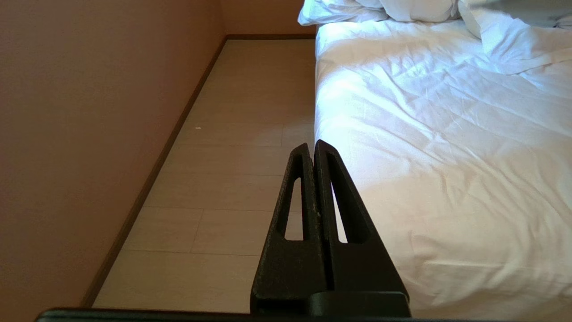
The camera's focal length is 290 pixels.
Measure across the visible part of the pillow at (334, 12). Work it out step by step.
True span ~ 34.4 cm
Edge pixels: (300, 12), (385, 12)
Span in pixels = 385 - 300 = 85 px
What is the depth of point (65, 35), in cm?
82.3
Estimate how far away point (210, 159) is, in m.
1.433
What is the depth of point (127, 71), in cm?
111.8
